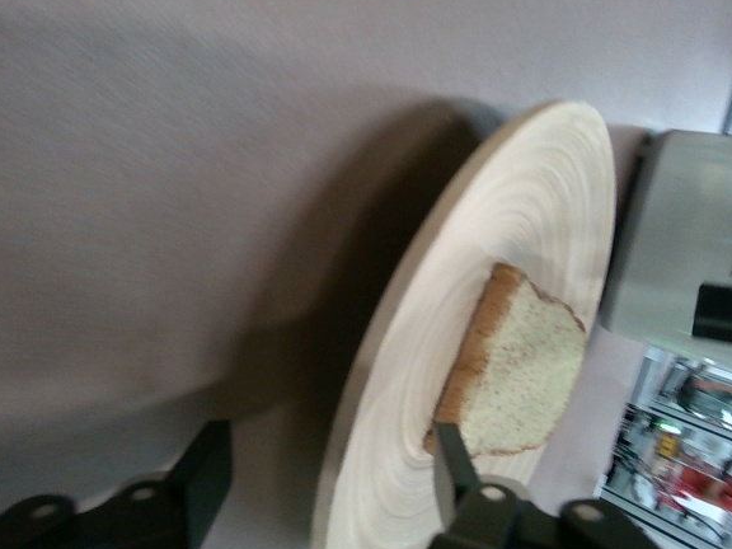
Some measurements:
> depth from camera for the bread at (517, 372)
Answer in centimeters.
29.2 cm
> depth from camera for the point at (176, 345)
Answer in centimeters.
14.5 cm
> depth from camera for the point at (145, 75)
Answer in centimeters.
11.7 cm
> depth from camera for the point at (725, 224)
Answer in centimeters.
48.3 cm
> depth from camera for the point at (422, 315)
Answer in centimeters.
20.9 cm
